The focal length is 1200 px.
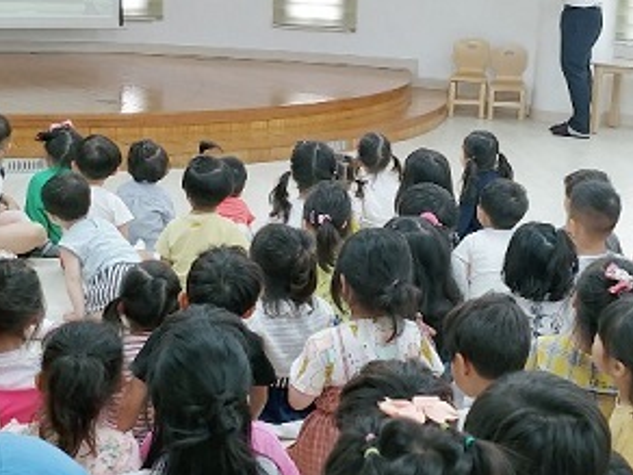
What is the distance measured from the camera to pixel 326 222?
3.53 metres

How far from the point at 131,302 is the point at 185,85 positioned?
6297 mm

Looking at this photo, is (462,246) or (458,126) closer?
(462,246)

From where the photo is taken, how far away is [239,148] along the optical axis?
7.80 metres

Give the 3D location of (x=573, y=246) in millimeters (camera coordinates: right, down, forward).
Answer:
(707, 24, 3279)

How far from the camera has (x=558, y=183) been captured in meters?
7.22

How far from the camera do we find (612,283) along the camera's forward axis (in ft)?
8.97

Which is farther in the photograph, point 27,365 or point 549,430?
point 27,365

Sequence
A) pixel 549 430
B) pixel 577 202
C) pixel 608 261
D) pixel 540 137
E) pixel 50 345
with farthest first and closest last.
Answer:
pixel 540 137
pixel 577 202
pixel 608 261
pixel 50 345
pixel 549 430

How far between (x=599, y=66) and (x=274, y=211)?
5495mm

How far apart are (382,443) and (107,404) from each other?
1.01m

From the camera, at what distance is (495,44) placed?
1001 centimetres

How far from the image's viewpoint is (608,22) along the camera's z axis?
9.56 m

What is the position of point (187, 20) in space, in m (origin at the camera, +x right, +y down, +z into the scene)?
(-1.15, -1.93, 10.74)

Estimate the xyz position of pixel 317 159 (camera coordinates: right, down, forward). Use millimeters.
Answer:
(5, -284, 4370)

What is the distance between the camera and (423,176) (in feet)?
14.4

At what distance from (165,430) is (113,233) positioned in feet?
7.11

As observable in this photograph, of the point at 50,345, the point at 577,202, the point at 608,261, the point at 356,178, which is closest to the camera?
the point at 50,345

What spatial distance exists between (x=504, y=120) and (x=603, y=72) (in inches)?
37.1

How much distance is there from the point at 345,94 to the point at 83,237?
5.04 metres

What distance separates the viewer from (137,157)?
15.4ft

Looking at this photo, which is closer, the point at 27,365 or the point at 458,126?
the point at 27,365

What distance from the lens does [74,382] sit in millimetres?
2189
